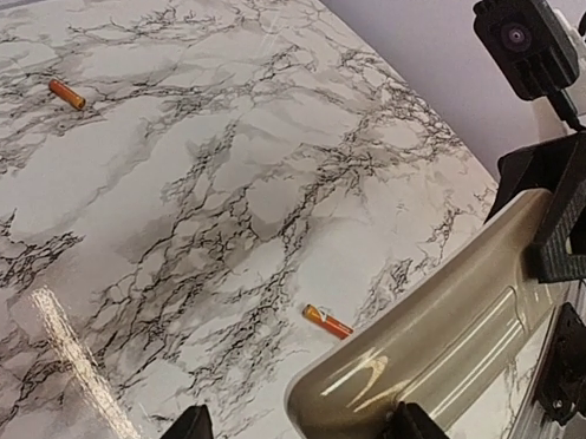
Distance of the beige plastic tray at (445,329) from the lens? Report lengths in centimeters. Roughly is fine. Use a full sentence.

The beige plastic tray at (445,329) sits 10 centimeters from the camera.

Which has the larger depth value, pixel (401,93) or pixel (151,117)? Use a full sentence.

Of pixel (401,93) and pixel (151,117), the camera is farther from pixel (401,93).

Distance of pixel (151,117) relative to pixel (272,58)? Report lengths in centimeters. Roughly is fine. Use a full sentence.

Taking depth into account, pixel (272,58) and pixel (151,117) are 20 centimeters apart.

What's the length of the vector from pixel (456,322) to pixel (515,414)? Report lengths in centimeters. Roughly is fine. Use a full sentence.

The distance separating pixel (456,322) and pixel (515,414) is roughly 36 centimeters.

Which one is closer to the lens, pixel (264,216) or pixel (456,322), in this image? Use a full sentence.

Between pixel (264,216) and pixel (456,322), the lens is nearest to pixel (456,322).

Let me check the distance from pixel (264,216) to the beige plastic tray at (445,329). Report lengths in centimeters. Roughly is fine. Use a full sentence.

The actual distance between pixel (264,216) and the beige plastic tray at (445,329) is close to 25 centimeters.

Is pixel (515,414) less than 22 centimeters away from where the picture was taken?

no

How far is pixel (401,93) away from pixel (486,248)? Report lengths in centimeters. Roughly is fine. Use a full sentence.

Pixel (401,93) and pixel (486,248) are 53 centimeters apart.

